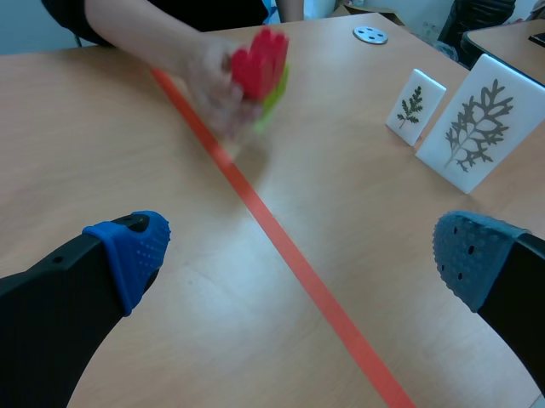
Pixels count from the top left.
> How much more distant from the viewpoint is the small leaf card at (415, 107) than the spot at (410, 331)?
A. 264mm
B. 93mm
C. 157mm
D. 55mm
C
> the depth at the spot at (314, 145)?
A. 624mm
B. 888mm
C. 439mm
C
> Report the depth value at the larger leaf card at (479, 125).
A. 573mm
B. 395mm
B
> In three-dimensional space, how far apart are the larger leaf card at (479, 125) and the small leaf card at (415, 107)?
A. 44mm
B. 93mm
B
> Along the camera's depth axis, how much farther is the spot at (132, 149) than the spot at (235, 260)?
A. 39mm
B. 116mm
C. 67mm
C
